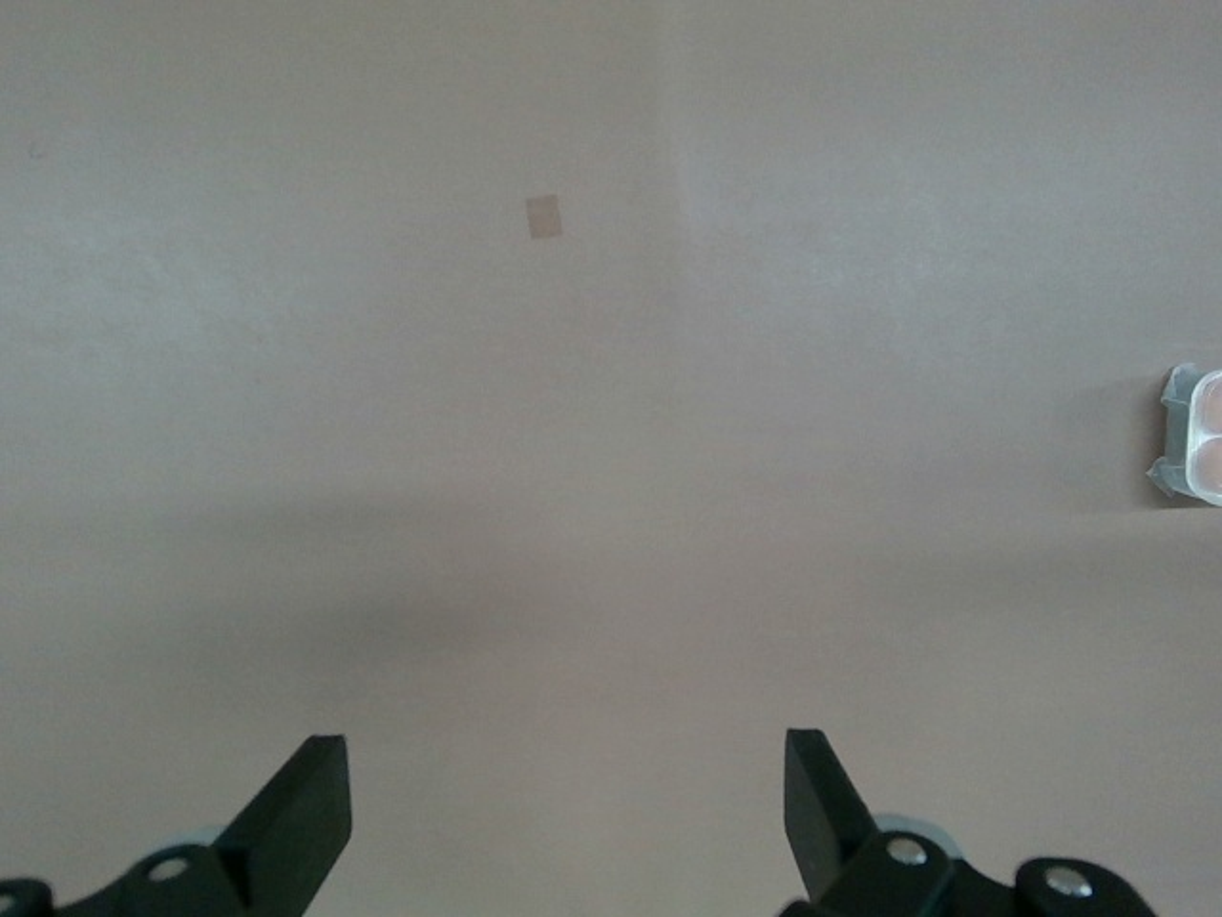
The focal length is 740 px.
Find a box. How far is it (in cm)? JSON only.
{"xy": [1194, 436], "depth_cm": 55.1}
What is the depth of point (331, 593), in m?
0.588
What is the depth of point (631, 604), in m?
0.592
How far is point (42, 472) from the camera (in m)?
0.571
